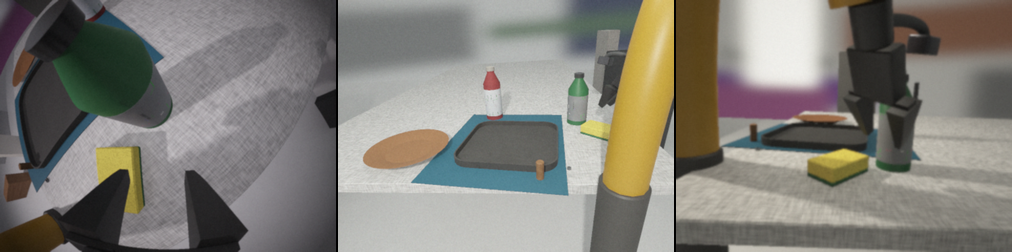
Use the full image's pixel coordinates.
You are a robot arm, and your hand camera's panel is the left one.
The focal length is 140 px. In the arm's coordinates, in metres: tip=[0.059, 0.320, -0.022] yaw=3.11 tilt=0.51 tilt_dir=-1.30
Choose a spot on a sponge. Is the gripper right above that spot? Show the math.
Sponge: pixel (123, 160)
Spot straight below the gripper: (169, 163)
Gap right in the picture ≈ -0.051 m
Gap up in the picture ≈ 0.005 m
Picture right, in the arm's axes = (cos(yaw), sin(yaw)) = (cos(3.11), sin(3.11)) = (-1.000, 0.032)
Picture up, in the arm's axes = (-sin(yaw), cos(yaw)) = (-0.032, -1.000)
Move = gap right × picture right + gap up × picture up = -0.051 × (-1.000, 0.032) + 0.005 × (-0.032, -1.000) = (0.051, -0.007) m
New position = tip + move = (0.059, 0.320) + (0.051, -0.007) = (0.110, 0.313) m
Length of the move = √(0.051² + (-0.007)²) = 0.051 m
Lined up (within 0.02 m)? 0.051 ≥ 0.02, so no
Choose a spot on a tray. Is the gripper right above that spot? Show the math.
Tray: pixel (46, 114)
Spot straight below the gripper: (169, 163)
Gap right in the picture ≈ -0.270 m
Gap up in the picture ≈ 0.081 m
Picture right, in the arm's axes = (cos(yaw), sin(yaw)) = (cos(3.11), sin(3.11)) = (-1.000, 0.032)
Picture up, in the arm's axes = (-sin(yaw), cos(yaw)) = (-0.032, -1.000)
Move = gap right × picture right + gap up × picture up = -0.270 × (-1.000, 0.032) + 0.081 × (-0.032, -1.000) = (0.267, -0.090) m
New position = tip + move = (0.059, 0.320) + (0.267, -0.090) = (0.326, 0.230) m
Length of the move = √(0.267² + (-0.090)²) = 0.282 m
Lined up (within 0.02 m)? 0.282 ≥ 0.02, so no
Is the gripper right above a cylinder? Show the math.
Cylinder: pixel (25, 166)
Spot straight below the gripper: (169, 163)
Gap right in the picture ≈ -0.338 m
Gap up in the picture ≈ -0.042 m
Picture right, in the arm's axes = (cos(yaw), sin(yaw)) = (cos(3.11), sin(3.11)) = (-1.000, 0.032)
Picture up, in the arm's axes = (-sin(yaw), cos(yaw)) = (-0.032, -1.000)
Move = gap right × picture right + gap up × picture up = -0.338 × (-1.000, 0.032) + (-0.042) × (-0.032, -1.000) = (0.339, 0.031) m
New position = tip + move = (0.059, 0.320) + (0.339, 0.031) = (0.398, 0.351) m
Length of the move = √(0.339² + 0.031²) = 0.340 m
Lined up (within 0.02 m)? 0.340 ≥ 0.02, so no
